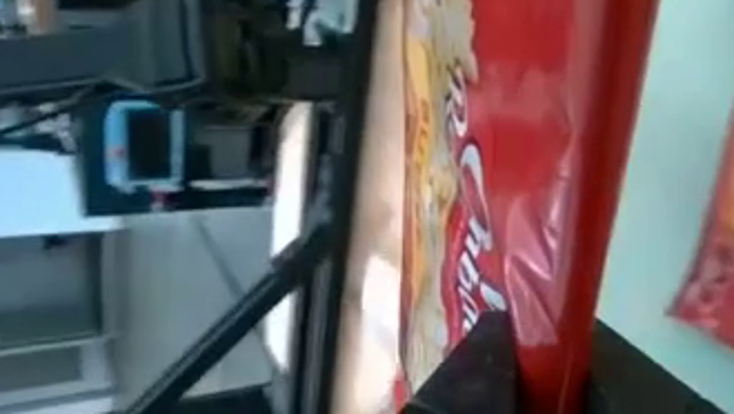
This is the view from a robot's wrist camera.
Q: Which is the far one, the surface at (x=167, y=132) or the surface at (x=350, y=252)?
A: surface at (x=167, y=132)
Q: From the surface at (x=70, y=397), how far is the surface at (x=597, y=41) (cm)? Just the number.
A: 600
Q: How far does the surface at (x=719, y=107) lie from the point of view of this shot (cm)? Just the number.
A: 27
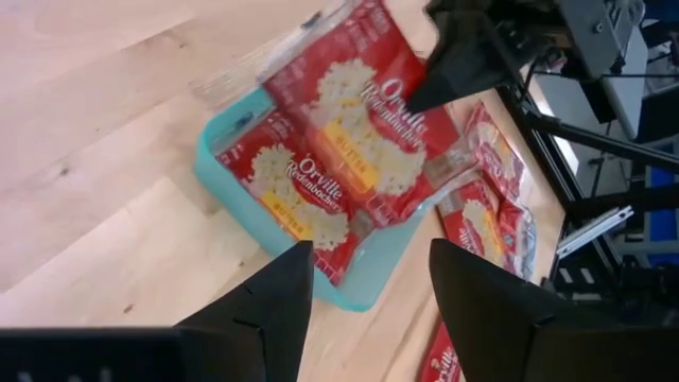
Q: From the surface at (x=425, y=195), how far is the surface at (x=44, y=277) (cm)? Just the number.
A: 27
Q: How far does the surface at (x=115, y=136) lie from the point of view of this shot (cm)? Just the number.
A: 25
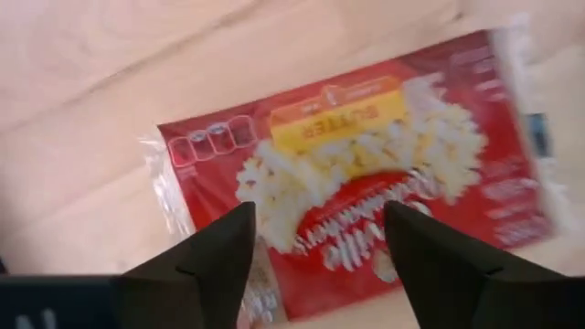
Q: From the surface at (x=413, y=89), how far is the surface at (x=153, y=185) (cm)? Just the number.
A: 13
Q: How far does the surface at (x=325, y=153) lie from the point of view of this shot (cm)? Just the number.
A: 13
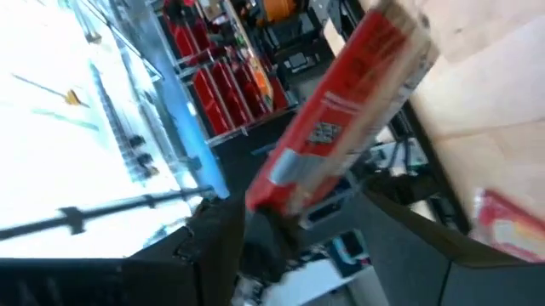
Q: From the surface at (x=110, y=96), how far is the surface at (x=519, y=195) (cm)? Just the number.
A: 481
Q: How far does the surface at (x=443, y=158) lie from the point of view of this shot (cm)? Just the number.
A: 44
